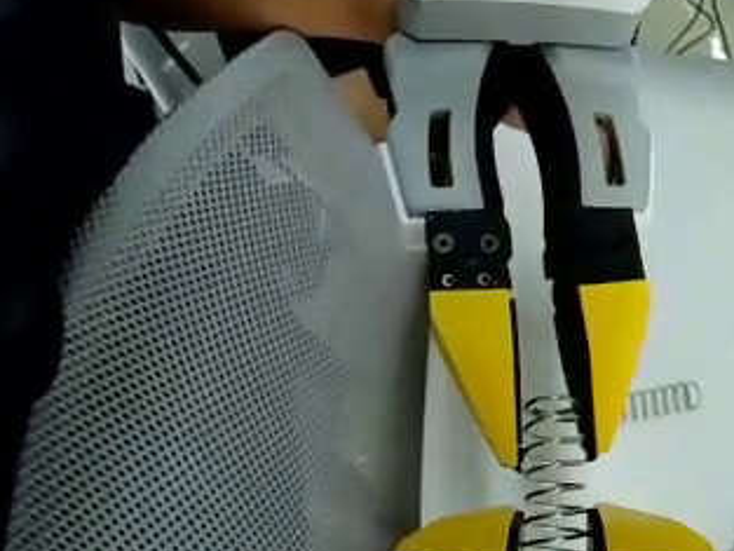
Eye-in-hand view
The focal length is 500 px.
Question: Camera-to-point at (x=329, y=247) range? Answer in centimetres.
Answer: 27.9 cm.

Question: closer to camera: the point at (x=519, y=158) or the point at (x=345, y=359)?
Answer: The point at (x=345, y=359).

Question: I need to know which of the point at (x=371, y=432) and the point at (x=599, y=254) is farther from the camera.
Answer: The point at (x=371, y=432).

